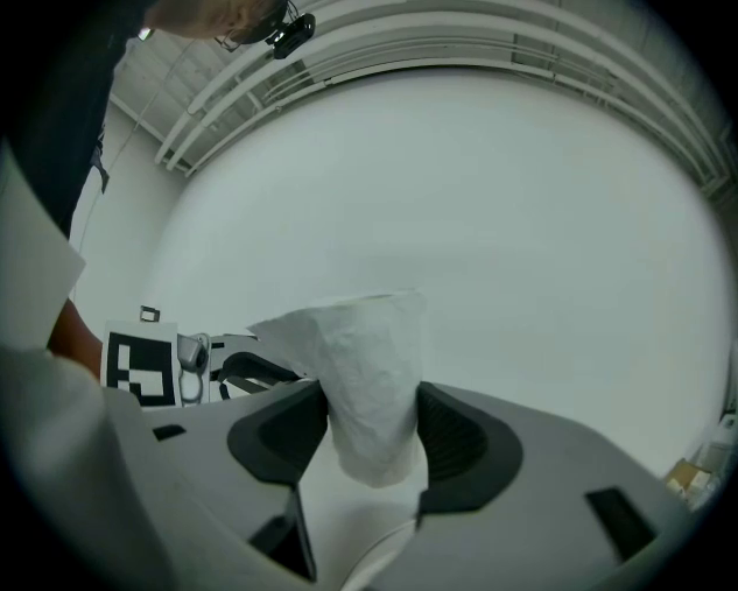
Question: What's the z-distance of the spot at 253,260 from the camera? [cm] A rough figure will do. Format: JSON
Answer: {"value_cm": 43}

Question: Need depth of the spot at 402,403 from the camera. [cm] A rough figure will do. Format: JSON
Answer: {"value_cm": 9}

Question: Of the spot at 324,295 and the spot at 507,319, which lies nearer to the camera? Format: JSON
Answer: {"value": "spot at 507,319"}

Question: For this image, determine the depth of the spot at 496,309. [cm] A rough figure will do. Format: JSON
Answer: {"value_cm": 25}

